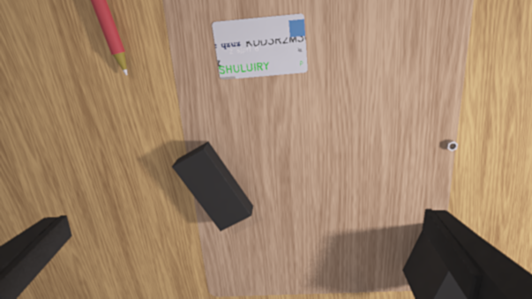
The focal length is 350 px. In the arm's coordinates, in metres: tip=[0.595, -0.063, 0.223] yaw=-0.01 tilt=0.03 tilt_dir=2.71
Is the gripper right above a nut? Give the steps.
Nut: at (453, 147)
Spot straight below the gripper: (275, 76)
Gap right in the picture: about 0.183 m
Gap up in the picture: about -0.075 m
Picture right, in the arm's axes = (cos(yaw), sin(yaw)) = (cos(-0.01), sin(-0.01)) = (1.000, -0.010)
Picture up, in the arm's axes = (-sin(yaw), cos(yaw)) = (0.010, 1.000)
Move = gap right * picture right + gap up * picture up = 0.183 * (1.000, -0.010) + (-0.075) * (0.010, 1.000) = (0.182, -0.077) m
New position = tip + move = (0.595, -0.063) + (0.182, -0.077) = (0.777, -0.140) m
Distance to move = sqrt(0.182^2 + (-0.077)^2) = 0.198 m
Lined up (within 0.02 m)? 0.198 >= 0.02, so no
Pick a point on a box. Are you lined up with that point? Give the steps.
Box: at (213, 186)
Spot straight below the gripper: (275, 76)
Gap right in the picture: about -0.065 m
Gap up in the picture: about -0.109 m
Picture right, in the arm's axes = (cos(yaw), sin(yaw)) = (cos(-0.01), sin(-0.01)) = (1.000, -0.010)
Picture up, in the arm's axes = (-sin(yaw), cos(yaw)) = (0.010, 1.000)
Move = gap right * picture right + gap up * picture up = -0.065 * (1.000, -0.010) + (-0.109) * (0.010, 1.000) = (-0.066, -0.108) m
New position = tip + move = (0.595, -0.063) + (-0.066, -0.108) = (0.529, -0.171) m
Distance to move = sqrt((-0.066)^2 + (-0.108)^2) = 0.127 m
Lined up (within 0.02 m)? 0.127 >= 0.02, so no
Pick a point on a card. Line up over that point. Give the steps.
Card: at (260, 46)
Spot straight below the gripper: (275, 76)
Gap right in the picture: about -0.013 m
Gap up in the picture: about 0.029 m
Picture right, in the arm's axes = (cos(yaw), sin(yaw)) = (cos(-0.01), sin(-0.01)) = (1.000, -0.010)
Picture up, in the arm's axes = (-sin(yaw), cos(yaw)) = (0.010, 1.000)
Move = gap right * picture right + gap up * picture up = -0.013 * (1.000, -0.010) + 0.029 * (0.010, 1.000) = (-0.013, 0.029) m
New position = tip + move = (0.595, -0.063) + (-0.013, 0.029) = (0.582, -0.034) m
Distance to move = sqrt((-0.013)^2 + 0.029^2) = 0.032 m
Lined up to begin with (within 0.02 m)? 0.032 >= 0.02, so no
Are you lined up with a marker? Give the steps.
Marker: at (106, 22)
Spot straight below the gripper: (275, 76)
Gap right in the picture: about -0.152 m
Gap up in the picture: about 0.052 m
Picture right, in the arm's axes = (cos(yaw), sin(yaw)) = (cos(-0.01), sin(-0.01)) = (1.000, -0.010)
Picture up, in the arm's axes = (-sin(yaw), cos(yaw)) = (0.010, 1.000)
Move = gap right * picture right + gap up * picture up = -0.152 * (1.000, -0.010) + 0.052 * (0.010, 1.000) = (-0.151, 0.054) m
New position = tip + move = (0.595, -0.063) + (-0.151, 0.054) = (0.444, -0.009) m
Distance to move = sqrt((-0.151)^2 + 0.054^2) = 0.160 m
Lined up (within 0.02 m)? 0.160 >= 0.02, so no
